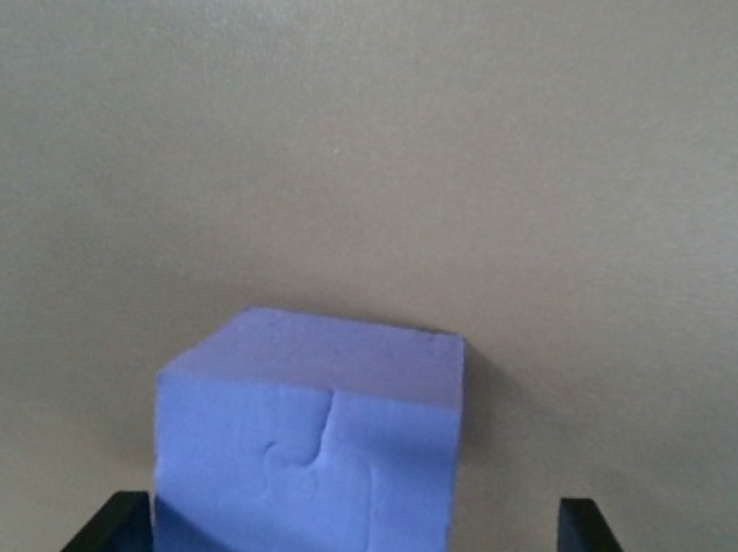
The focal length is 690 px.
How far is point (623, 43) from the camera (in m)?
0.173
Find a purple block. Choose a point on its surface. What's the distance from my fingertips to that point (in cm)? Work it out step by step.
Where the fingertips would meet: pixel (356, 532), depth: about 16.4 cm
Purple block: pixel (309, 428), depth: about 12.9 cm
Forward = object depth - fingertip depth = 12.9 - 16.4 = -3.5 cm
Right of the fingertips: about -0.6 cm
Down from the fingertips: about -3.3 cm
Total distance = sqrt(forward^2 + right^2 + down^2) = sqrt((-3.5)^2 + (-0.6)^2 + (-3.3)^2) = 4.8 cm
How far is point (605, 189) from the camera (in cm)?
17.9
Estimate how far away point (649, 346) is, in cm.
18.4
